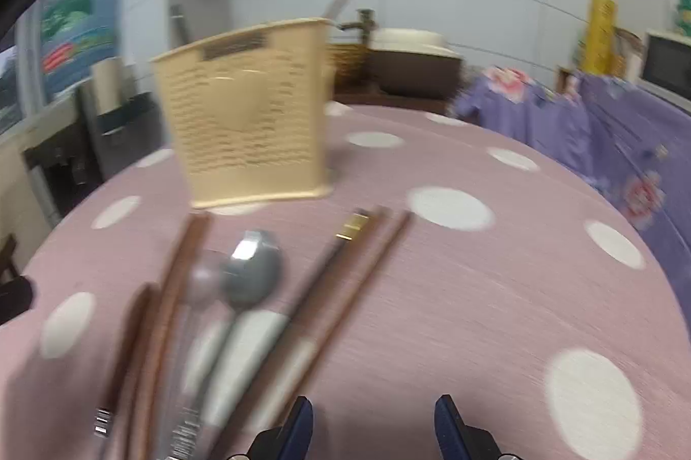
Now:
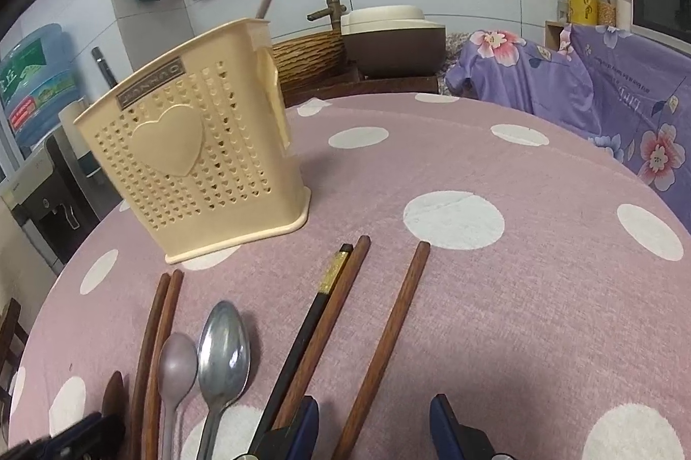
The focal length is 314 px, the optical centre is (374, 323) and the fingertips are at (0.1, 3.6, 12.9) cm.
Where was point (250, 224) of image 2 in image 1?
[281, 186]
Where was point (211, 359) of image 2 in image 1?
[243, 270]
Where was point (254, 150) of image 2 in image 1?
[306, 123]
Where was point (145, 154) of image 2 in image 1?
[211, 104]
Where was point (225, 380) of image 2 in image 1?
[253, 288]
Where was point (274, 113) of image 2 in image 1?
[320, 100]
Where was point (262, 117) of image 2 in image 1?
[316, 99]
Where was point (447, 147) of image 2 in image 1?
[451, 158]
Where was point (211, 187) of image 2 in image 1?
[259, 146]
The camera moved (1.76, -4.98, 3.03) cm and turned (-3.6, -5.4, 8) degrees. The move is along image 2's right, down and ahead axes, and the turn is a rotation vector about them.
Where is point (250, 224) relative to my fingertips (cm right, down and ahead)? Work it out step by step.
In image 1: (281, 186)
Lens distortion: too large to triangulate
Depth by eye: about 20.9 cm
Right of the camera: about -9.1 cm
Down from the camera: about -7.3 cm
From the fingertips = (right, down, depth) - fingertips = (-9.1, -7.3, 20.9) - (0.1, 3.6, 12.9) = (-9.2, -10.9, 8.0) cm
Between the fingers? no
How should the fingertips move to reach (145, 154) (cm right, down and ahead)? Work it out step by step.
In image 1: (211, 104)
Lens distortion: too large to triangulate
Depth by eye: about 14.1 cm
Right of the camera: about -15.0 cm
Down from the camera: about -11.1 cm
From the fingertips = (right, down, depth) - fingertips = (-15.0, -11.1, 14.1) - (0.1, 3.6, 12.9) = (-15.1, -14.7, 1.2) cm
Between the fingers? no
